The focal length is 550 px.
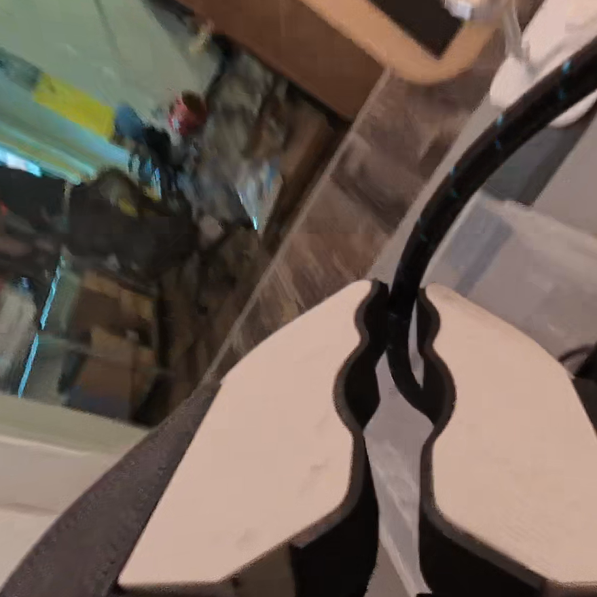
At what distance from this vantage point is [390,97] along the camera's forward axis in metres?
2.646

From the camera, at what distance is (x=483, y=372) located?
9.3 centimetres

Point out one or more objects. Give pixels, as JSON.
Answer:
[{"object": "black braided HDMI cable", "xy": [564, 69]}]

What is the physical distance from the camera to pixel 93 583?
0.067m

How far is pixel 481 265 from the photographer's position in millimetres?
391

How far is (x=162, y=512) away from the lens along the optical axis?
0.075 meters

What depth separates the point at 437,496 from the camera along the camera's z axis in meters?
0.070

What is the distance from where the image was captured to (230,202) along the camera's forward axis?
4408 millimetres
